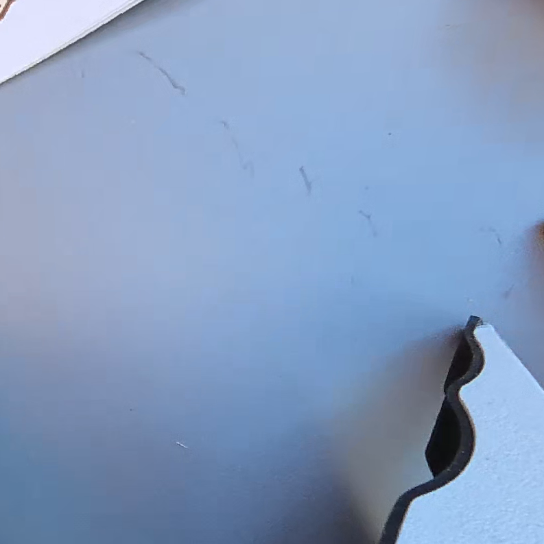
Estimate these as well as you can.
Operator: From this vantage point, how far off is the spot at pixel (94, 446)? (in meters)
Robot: 0.126 m.
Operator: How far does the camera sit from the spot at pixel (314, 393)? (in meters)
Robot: Maybe 0.141 m.
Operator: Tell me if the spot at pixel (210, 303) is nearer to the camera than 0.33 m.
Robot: Yes.
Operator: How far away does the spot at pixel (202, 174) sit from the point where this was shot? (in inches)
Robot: It's about 6.1 in away.
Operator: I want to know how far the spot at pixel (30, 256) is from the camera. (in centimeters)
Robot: Around 13.8 cm.
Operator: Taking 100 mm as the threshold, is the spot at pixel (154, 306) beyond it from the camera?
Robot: Yes.
